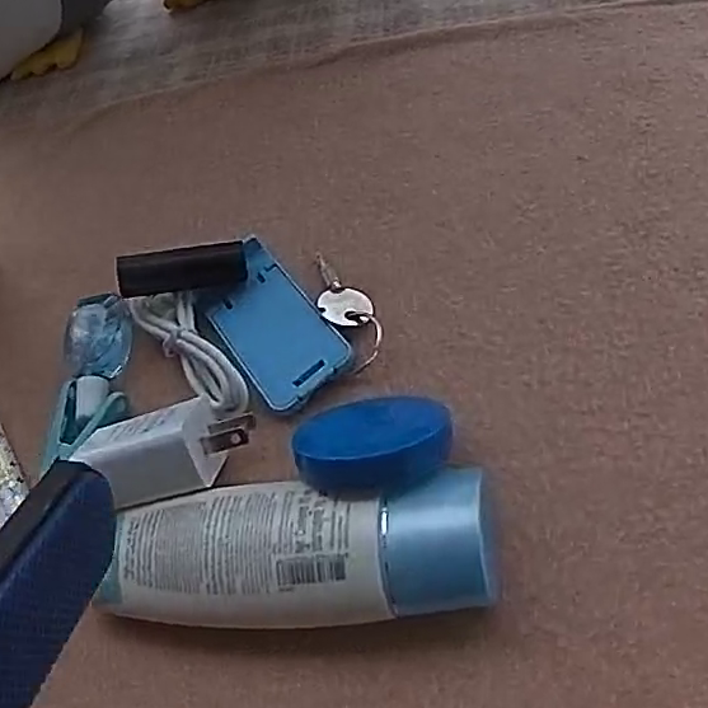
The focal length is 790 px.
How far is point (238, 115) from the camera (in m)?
0.38
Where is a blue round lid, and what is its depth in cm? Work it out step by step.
Pixel: (390, 441)
Edges: (292, 452), (452, 437)
Size in pixels = sqrt((452 - 292)**2 + (452 - 437)**2) = 161 px
Real size ~ 4.8 cm
Distance from the camera = focal length * real size / size in pixels = 790 * 4.8 / 161 = 23.6 cm
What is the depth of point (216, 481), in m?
0.26
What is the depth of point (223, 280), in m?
0.30
